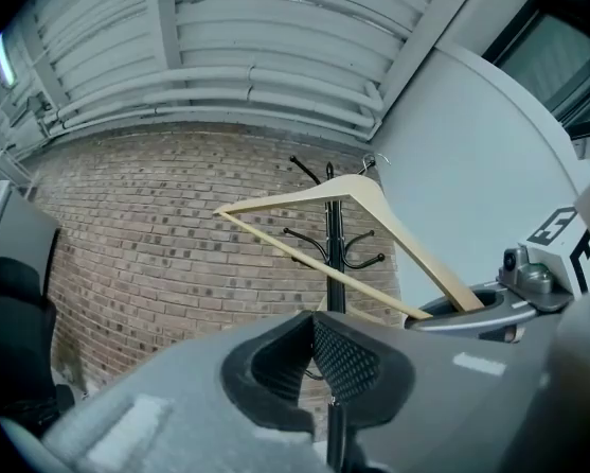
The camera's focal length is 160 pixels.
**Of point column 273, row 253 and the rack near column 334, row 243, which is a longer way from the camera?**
point column 273, row 253

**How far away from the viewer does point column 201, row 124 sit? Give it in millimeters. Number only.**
1058

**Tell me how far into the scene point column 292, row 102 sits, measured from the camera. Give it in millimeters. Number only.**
917

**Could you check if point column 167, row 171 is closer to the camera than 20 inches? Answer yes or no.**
No

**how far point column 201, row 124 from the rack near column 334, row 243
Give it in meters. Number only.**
1.418

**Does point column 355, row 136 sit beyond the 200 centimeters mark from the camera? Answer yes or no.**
No

